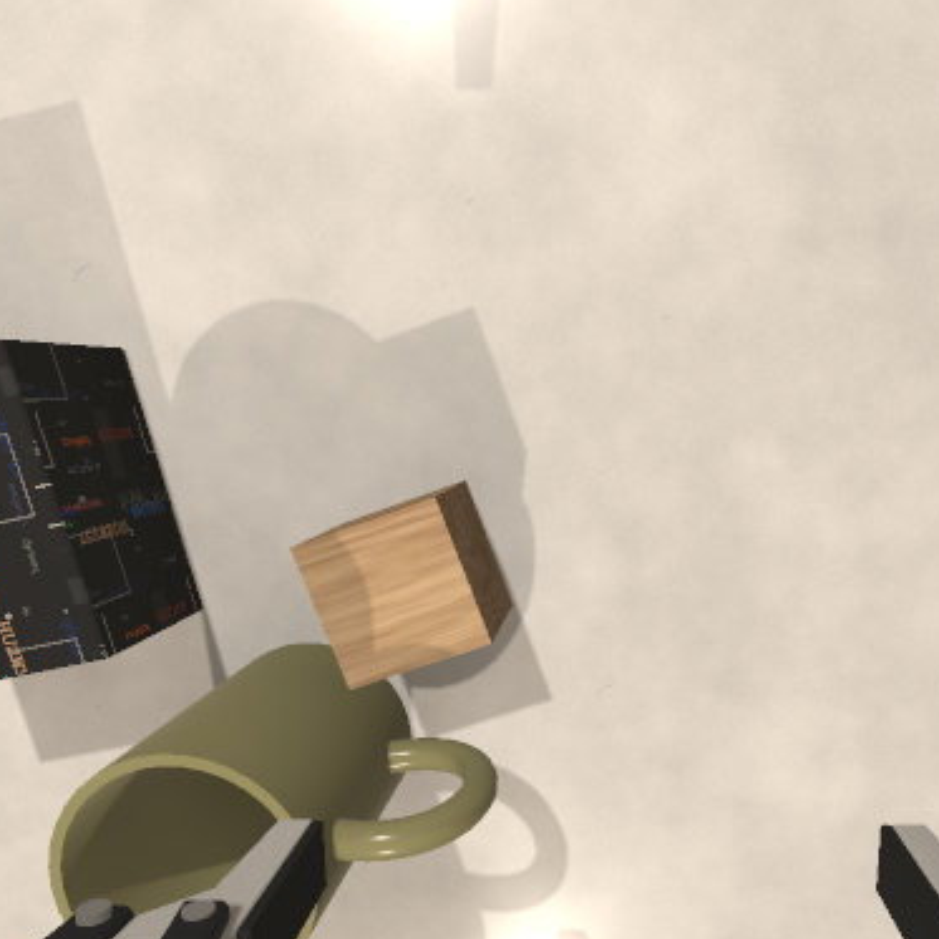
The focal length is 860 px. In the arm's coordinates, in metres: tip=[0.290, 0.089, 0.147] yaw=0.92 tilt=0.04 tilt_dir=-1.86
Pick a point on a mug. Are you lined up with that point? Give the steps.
Mug: pixel (278, 756)
Going straight down, the gripper lands at: (615, 646)
Error right in the image: about -0.081 m
Error up in the image: about -0.005 m
Image right, in the arm's axes = (cos(yaw), sin(yaw)) = (cos(0.92), sin(0.92)) = (0.606, 0.796)
Image up, in the arm's axes = (-sin(yaw), cos(yaw)) = (-0.796, 0.606)
Move = error right * image right + error up * image up = -0.081 * (0.606, 0.796) + (-0.005) * (-0.796, 0.606) = (-0.045, -0.068) m
Target = tip + move = (0.290, 0.089) + (-0.045, -0.068) = (0.245, 0.021) m
Distance to move = sqrt((-0.045)^2 + (-0.068)^2) = 0.082 m
Lined up (within 0.02 m)? 0.082 >= 0.02, so no
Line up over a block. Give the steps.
Block: pixel (406, 585)
Going straight down, the gripper lands at: (615, 646)
Error right in the image: about -0.056 m
Error up in the image: about 0.030 m
Image right, in the arm's axes = (cos(yaw), sin(yaw)) = (cos(0.92), sin(0.92)) = (0.606, 0.796)
Image up, in the arm's axes = (-sin(yaw), cos(yaw)) = (-0.796, 0.606)
Move = error right * image right + error up * image up = -0.056 * (0.606, 0.796) + 0.030 * (-0.796, 0.606) = (-0.058, -0.026) m
Target = tip + move = (0.290, 0.089) + (-0.058, -0.026) = (0.232, 0.063) m
Distance to move = sqrt((-0.058)^2 + (-0.026)^2) = 0.064 m
Already lined up (within 0.02 m)? 0.064 >= 0.02, so no
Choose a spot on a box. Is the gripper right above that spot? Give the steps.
Box: pixel (23, 517)
Going straight down, the gripper lands at: (615, 646)
Error right in the image: about -0.153 m
Error up in the image: about 0.051 m
Image right, in the arm's axes = (cos(yaw), sin(yaw)) = (cos(0.92), sin(0.92)) = (0.606, 0.796)
Image up, in the arm's axes = (-sin(yaw), cos(yaw)) = (-0.796, 0.606)
Move = error right * image right + error up * image up = -0.153 * (0.606, 0.796) + 0.051 * (-0.796, 0.606) = (-0.133, -0.091) m
Target = tip + move = (0.290, 0.089) + (-0.133, -0.091) = (0.157, -0.002) m
Distance to move = sqrt((-0.133)^2 + (-0.091)^2) = 0.161 m
Lined up (within 0.02 m)? 0.161 >= 0.02, so no
